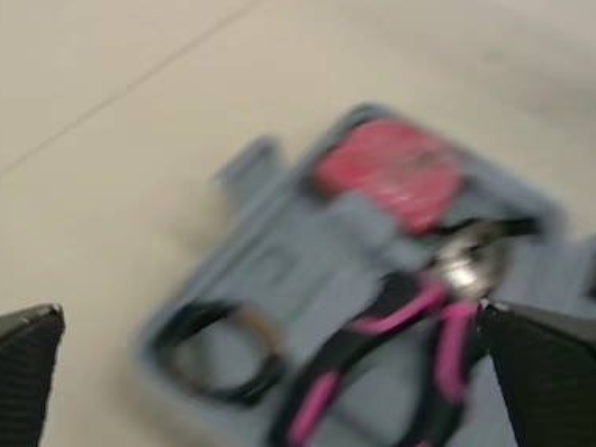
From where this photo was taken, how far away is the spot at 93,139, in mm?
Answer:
290 mm
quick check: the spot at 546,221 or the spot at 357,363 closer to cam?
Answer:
The spot at 357,363
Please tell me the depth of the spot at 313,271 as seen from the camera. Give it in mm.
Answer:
253 mm
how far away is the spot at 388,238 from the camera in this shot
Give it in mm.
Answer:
273 mm
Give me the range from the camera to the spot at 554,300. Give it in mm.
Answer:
268 mm
